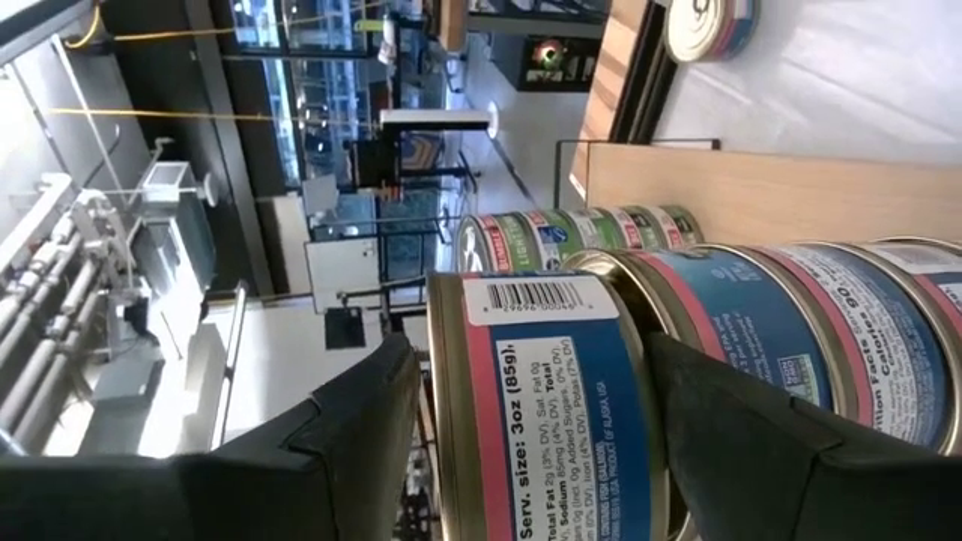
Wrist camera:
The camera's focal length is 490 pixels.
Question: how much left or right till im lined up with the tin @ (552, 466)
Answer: 2mm right

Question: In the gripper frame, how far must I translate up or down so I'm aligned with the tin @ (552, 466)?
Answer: 7mm down

